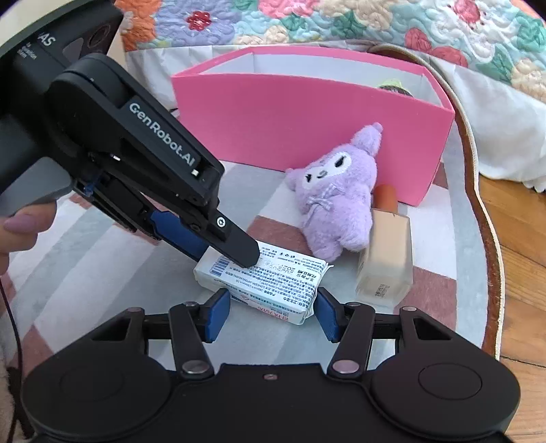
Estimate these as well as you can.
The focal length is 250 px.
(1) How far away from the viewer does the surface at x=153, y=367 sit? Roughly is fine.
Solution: 0.05 m.
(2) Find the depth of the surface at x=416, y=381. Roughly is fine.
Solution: 0.05 m.
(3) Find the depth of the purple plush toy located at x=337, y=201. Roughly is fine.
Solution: 0.17 m.
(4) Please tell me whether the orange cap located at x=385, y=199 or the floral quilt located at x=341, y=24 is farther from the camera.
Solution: The floral quilt.
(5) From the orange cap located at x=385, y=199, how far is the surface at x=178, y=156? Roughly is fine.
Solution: 0.18 m.
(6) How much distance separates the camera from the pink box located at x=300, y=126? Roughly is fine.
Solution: 0.22 m.
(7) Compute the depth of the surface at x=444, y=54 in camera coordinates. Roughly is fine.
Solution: 0.22 m.
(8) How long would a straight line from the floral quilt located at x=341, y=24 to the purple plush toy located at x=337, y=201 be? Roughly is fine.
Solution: 0.35 m.
